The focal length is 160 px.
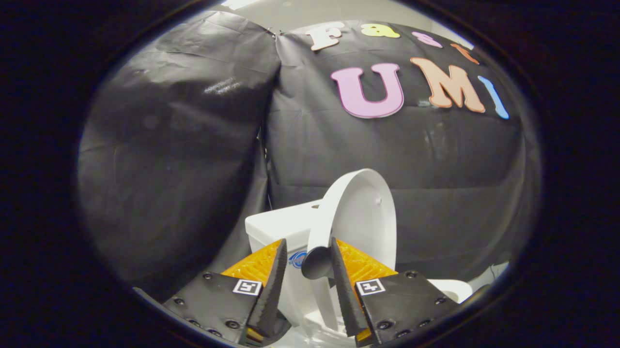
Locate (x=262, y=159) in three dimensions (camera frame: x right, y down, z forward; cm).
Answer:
(-22.7, -10.6, 66.1)

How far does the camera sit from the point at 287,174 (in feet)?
2.218

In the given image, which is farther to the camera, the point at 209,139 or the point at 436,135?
the point at 436,135

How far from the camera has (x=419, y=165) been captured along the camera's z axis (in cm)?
48.9

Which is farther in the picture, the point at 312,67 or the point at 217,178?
the point at 312,67

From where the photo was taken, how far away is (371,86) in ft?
1.682

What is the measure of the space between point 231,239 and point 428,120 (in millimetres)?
850

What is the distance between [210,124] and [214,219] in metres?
0.326

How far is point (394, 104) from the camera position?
0.489 m

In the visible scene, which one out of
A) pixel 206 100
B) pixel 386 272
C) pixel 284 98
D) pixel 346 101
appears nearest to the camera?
pixel 386 272

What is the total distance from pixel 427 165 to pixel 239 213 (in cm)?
70.8

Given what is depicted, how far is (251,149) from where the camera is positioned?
579 mm

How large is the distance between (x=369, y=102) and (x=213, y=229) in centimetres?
75.9

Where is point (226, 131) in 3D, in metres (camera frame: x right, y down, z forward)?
(-0.280, -0.180, 0.433)

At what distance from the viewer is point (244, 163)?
53.6cm

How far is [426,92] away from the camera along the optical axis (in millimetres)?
402

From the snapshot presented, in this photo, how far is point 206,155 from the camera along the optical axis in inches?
14.65

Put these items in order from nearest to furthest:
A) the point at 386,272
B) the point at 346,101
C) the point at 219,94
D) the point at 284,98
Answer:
1. the point at 386,272
2. the point at 219,94
3. the point at 346,101
4. the point at 284,98

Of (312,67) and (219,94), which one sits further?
(312,67)

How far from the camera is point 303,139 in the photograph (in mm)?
654

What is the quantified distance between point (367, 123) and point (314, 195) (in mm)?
396

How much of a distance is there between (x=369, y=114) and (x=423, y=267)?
0.816m

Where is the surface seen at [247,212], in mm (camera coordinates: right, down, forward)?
(-247, 139, 542)
